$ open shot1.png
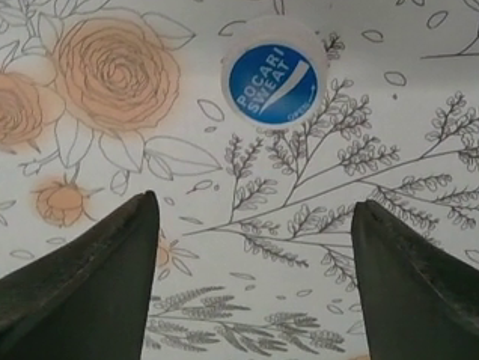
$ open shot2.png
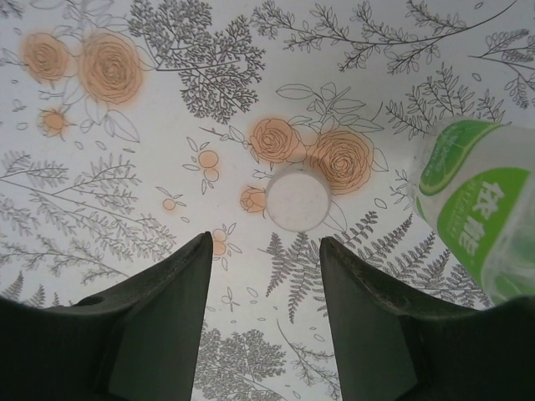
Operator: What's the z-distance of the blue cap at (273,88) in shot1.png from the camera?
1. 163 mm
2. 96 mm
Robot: 1.
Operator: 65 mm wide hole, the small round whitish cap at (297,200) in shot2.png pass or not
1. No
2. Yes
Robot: 2.
